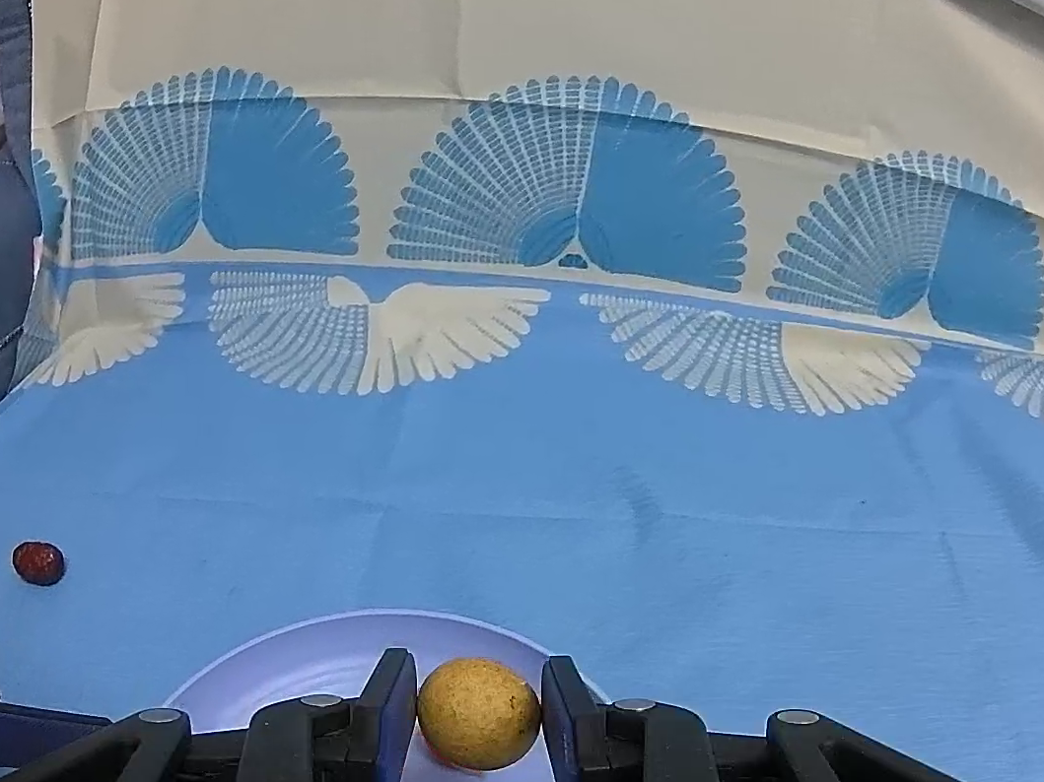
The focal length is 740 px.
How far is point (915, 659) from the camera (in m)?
0.30
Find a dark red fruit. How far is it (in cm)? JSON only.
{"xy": [39, 564], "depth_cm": 34.6}
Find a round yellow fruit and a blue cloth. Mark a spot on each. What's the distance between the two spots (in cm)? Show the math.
Round yellow fruit: pixel (477, 710), depth ≈ 12.9 cm
Blue cloth: pixel (1036, 609), depth ≈ 31.0 cm
Gap in the image plane ≈ 30.1 cm
Depth gap = 31.0 − 12.9 = 18.1 cm
Distance = √(gap in the image plane² + depth gap²) = √(30.1² + 18.1²) = 35.1 cm
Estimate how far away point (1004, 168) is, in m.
0.46
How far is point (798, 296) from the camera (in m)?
0.55
